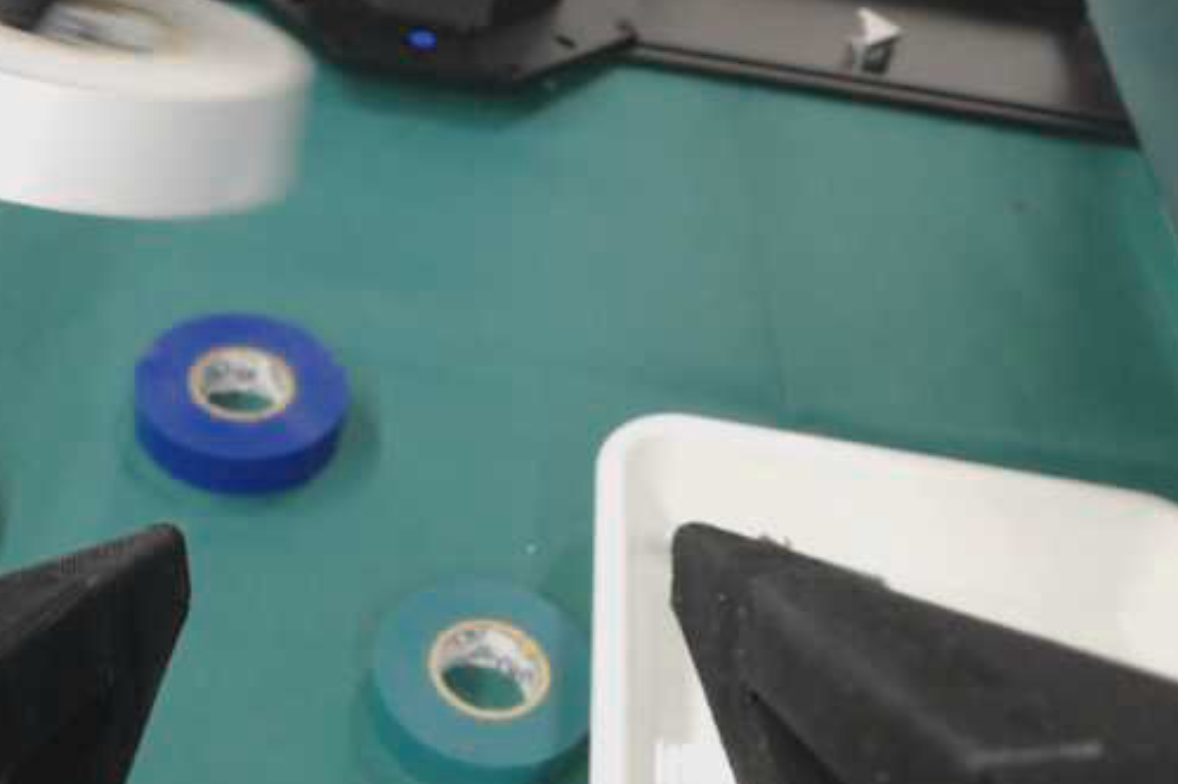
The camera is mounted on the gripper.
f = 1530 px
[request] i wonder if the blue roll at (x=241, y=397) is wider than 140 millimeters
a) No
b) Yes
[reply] a)
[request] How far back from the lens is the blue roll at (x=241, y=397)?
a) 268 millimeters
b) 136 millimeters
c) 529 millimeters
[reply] c)
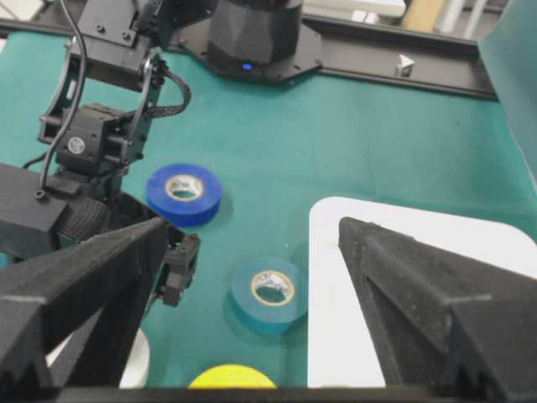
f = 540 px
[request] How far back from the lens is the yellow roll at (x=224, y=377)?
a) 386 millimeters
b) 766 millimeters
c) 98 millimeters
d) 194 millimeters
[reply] a)
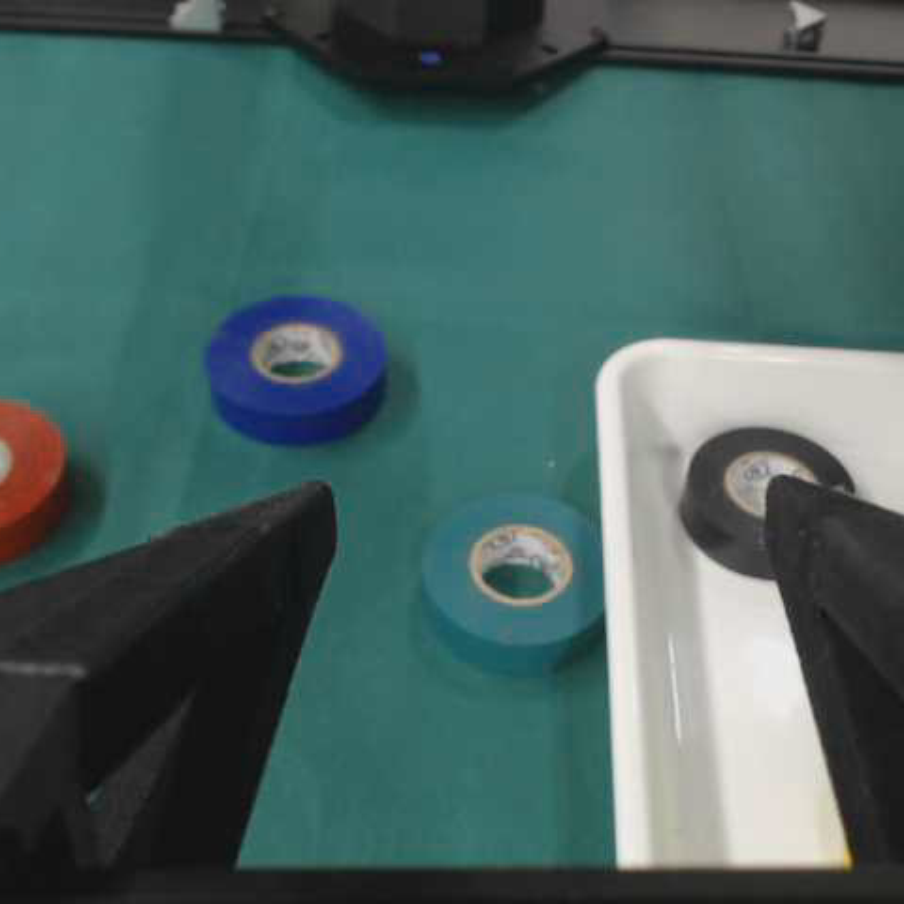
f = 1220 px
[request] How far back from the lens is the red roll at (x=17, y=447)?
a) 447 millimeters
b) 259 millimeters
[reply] a)
